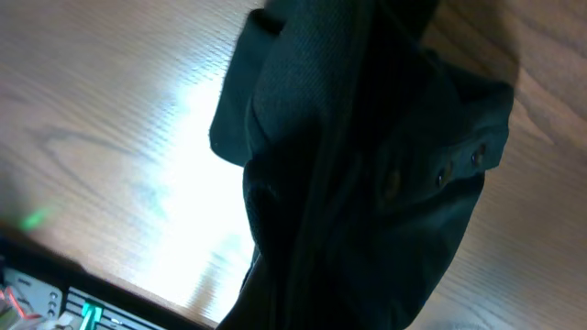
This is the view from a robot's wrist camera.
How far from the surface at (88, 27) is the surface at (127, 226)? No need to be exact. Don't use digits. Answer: nineteen centimetres
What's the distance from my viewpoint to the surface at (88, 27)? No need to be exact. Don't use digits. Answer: twenty-three centimetres
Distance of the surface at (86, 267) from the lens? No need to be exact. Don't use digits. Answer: thirty-six centimetres
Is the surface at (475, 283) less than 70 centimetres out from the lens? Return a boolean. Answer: true
